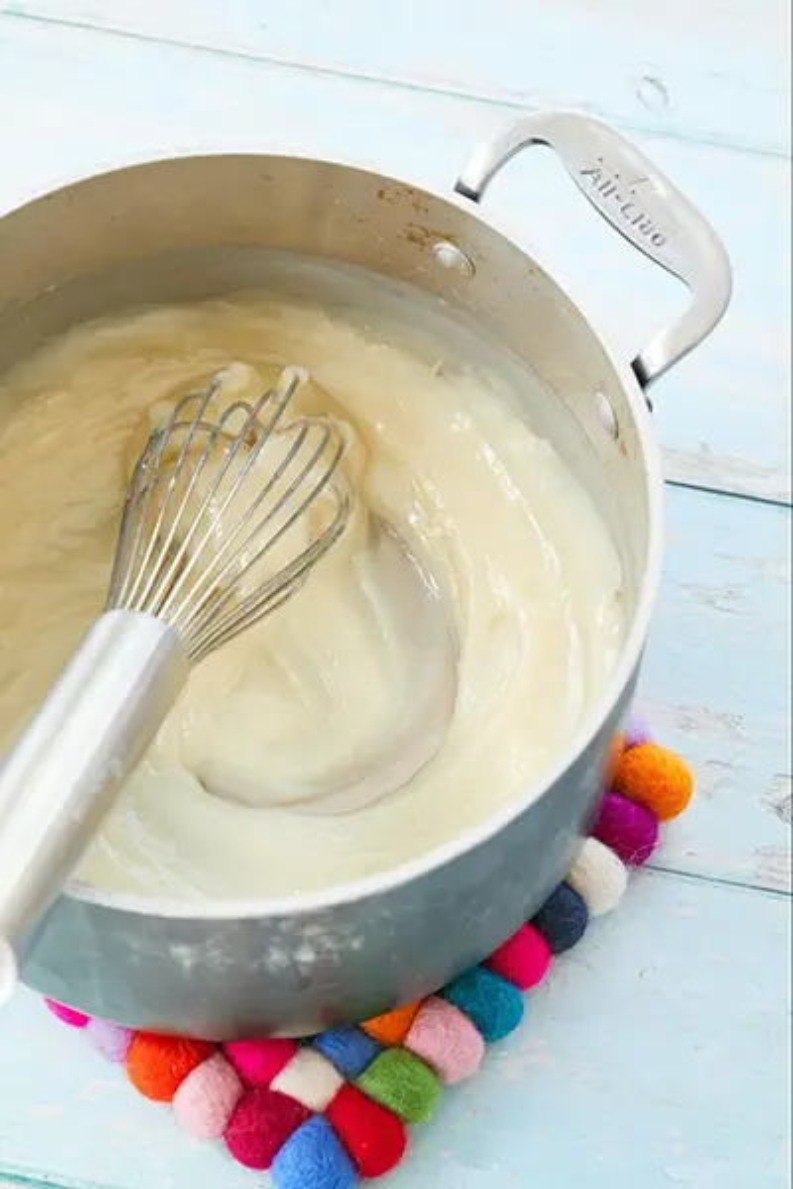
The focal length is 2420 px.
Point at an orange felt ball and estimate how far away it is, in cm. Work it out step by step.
Pixel: (163, 1063)
Endpoints: (127, 1077), (215, 1045)
Size in the image = √((215 − 127)² + (1077 − 1045)²) = 94 px
True size ≈ 2.5 cm
Distance = focal length × true size ÷ size in the image = 2420 × 2.5 ÷ 94 = 64.4 cm
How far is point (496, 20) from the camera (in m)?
0.847
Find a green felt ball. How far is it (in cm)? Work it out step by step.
Pixel: (401, 1084)
Endpoints: (371, 1063), (433, 1108)
Size in the image = √((433 − 371)² + (1108 − 1063)²) = 77 px
True size ≈ 2.1 cm
Distance = focal length × true size ÷ size in the image = 2420 × 2.1 ÷ 77 = 66.0 cm
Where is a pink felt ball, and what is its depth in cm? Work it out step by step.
Pixel: (209, 1098)
Endpoints: (193, 1134), (223, 1055)
Size in the image = √((223 − 193)² + (1134 − 1055)²) = 85 px
True size ≈ 2.3 cm
Distance = focal length × true size ÷ size in the image = 2420 × 2.3 ÷ 85 = 65.5 cm
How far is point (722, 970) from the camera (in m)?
0.704
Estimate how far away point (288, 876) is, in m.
0.656
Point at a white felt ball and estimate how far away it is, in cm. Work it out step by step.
Pixel: (597, 876)
Endpoints: (591, 839), (603, 914)
Size in the image = √((603 − 591)² + (914 − 839)²) = 76 px
True size ≈ 2.2 cm
Distance = focal length × true size ÷ size in the image = 2420 × 2.2 ÷ 76 = 70.1 cm
